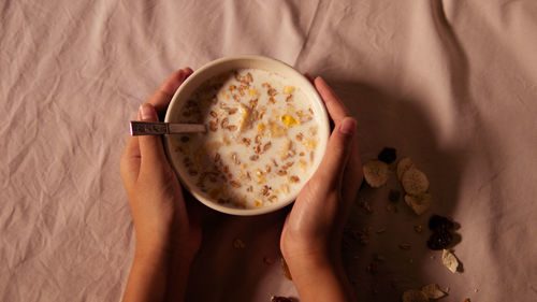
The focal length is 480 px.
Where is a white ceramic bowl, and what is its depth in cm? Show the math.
Pixel: (229, 67)
Edges: (182, 181), (295, 71)
Span in the image = √((295 − 182)² + (181 − 71)²) = 158 px
Actual span ≈ 13.8 cm
Distance = focal length × actual span / span in the image = 480 × 13.8 / 158 = 41.9 cm
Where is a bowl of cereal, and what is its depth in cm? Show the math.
Pixel: (246, 133)
Edges: (199, 200), (295, 71)
Span in the image = √((295 − 199)² + (200 − 71)²) = 161 px
Actual span ≈ 14.1 cm
Distance = focal length × actual span / span in the image = 480 × 14.1 / 161 = 42.0 cm
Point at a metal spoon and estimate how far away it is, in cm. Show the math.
Pixel: (163, 128)
Edges: (130, 128), (206, 128)
Span in the image = 206 − 130 = 76 px
Actual span ≈ 6.1 cm
Distance = focal length × actual span / span in the image = 480 × 6.1 / 76 = 38.5 cm
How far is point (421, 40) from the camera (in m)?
0.495
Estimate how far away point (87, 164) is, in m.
0.483
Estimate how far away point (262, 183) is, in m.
0.415
